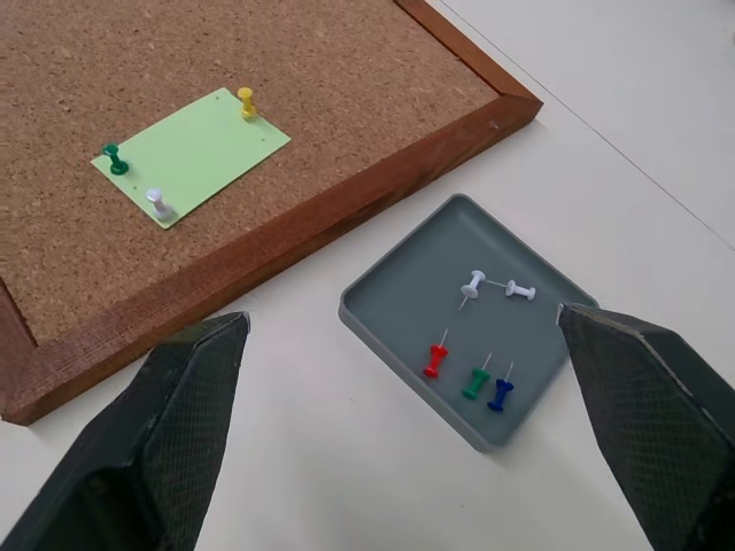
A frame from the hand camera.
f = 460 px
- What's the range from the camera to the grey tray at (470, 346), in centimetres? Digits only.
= 20.0
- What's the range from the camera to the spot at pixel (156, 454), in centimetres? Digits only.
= 5.9
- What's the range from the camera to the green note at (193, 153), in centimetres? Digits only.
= 21.3
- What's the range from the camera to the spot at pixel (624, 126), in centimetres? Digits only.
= 29.8
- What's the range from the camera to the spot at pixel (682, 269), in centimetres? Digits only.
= 25.2
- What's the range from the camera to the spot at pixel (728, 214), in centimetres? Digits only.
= 28.0
